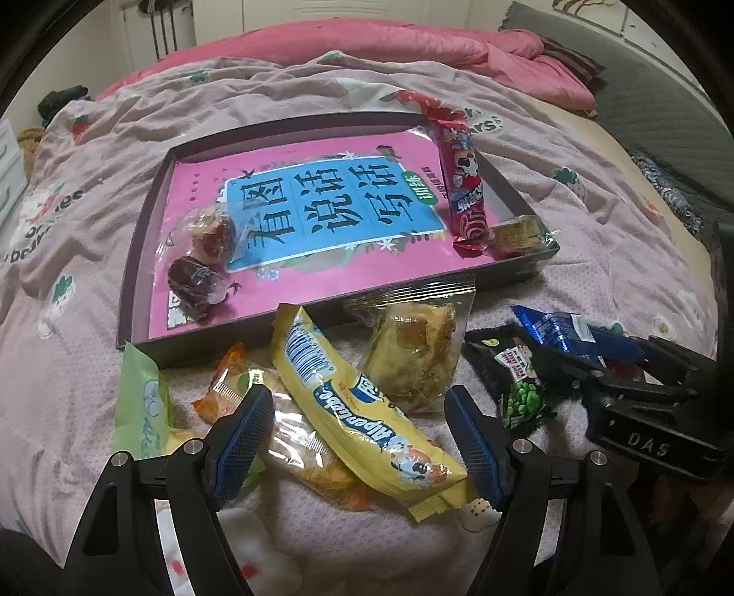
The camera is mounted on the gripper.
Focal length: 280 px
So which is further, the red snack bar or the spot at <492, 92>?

the spot at <492, 92>

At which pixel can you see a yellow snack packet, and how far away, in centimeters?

<363, 408>, 11cm

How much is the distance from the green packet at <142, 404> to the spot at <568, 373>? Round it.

approximately 22cm

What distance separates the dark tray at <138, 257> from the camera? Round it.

approximately 15cm

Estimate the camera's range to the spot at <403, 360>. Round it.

approximately 13cm

